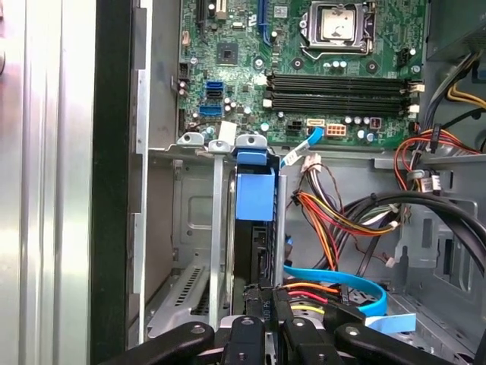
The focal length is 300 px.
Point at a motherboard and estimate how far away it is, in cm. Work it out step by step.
Location: (282, 68)
Opposite edges: (179, 69), (421, 74)
Size in pixels = √((421 − 179)² + (74 − 69)²) = 242 px
Real size ≈ 24.6 cm
Depth = focal length × real size / size in pixels = 300 × 24.6 / 242 = 30.5 cm
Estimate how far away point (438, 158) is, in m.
0.262
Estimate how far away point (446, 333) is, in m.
0.238
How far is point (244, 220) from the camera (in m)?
0.176
